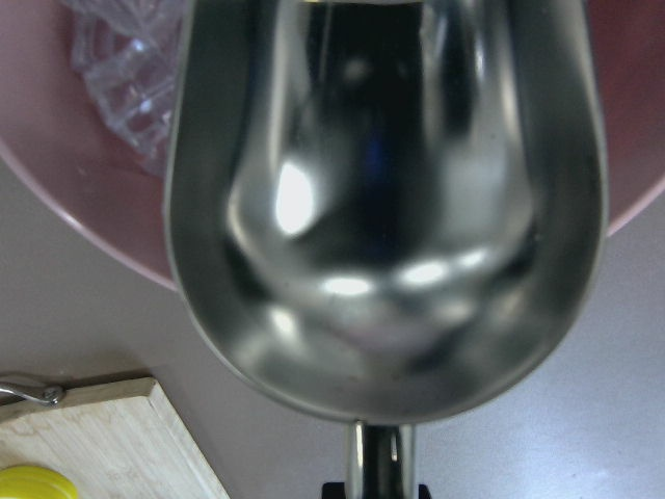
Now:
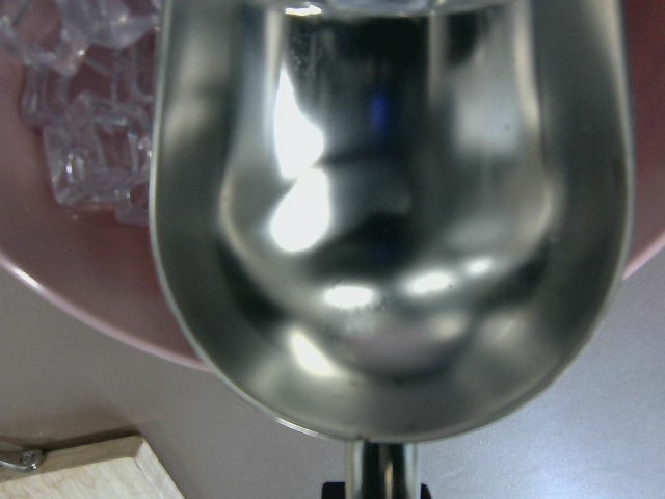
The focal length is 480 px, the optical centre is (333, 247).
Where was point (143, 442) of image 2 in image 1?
[156, 383]
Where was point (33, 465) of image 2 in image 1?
[55, 400]
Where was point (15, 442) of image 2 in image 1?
[38, 379]
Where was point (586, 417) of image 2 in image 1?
[570, 379]
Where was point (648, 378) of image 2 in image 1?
[631, 345]
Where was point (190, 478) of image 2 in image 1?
[198, 419]
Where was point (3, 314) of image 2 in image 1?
[29, 259]
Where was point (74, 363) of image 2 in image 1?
[94, 307]
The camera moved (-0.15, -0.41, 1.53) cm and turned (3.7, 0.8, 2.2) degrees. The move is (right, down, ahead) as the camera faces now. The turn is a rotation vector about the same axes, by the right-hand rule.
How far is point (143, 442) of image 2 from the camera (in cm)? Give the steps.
Match in image 1: (156, 383)
Lens distortion: small
Without the rotation = (156, 383) rotated by (-3.7, -0.8, -2.2) degrees = (151, 425)
Disparity in y = 425 − 442 = -17 px
Pixels from centre = 425 − 247 = 178 px
Depth = (focal length × move down − pixels from centre × move ahead) ÷ disparity = (480 × (-0.41) − 178 × 1.53) ÷ (-17) = (-196.8 − 272.34) ÷ (-17) = -469.14 ÷ (-17) = 27.6 cm
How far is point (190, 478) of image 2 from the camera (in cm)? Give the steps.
Match in image 1: (198, 419)
Lens distortion: small
Without the rotation = (198, 419) rotated by (-3.7, -0.8, -2.2) degrees = (195, 461)
Disparity in y = 461 − 478 = -17 px
Pixels from centre = 461 − 247 = 214 px
Depth = (focal length × move down − pixels from centre × move ahead) ÷ disparity = (480 × (-0.41) − 214 × 1.53) ÷ (-17) = (-196.8 − 327.42) ÷ (-17) = -524.22 ÷ (-17) = 30.8 cm
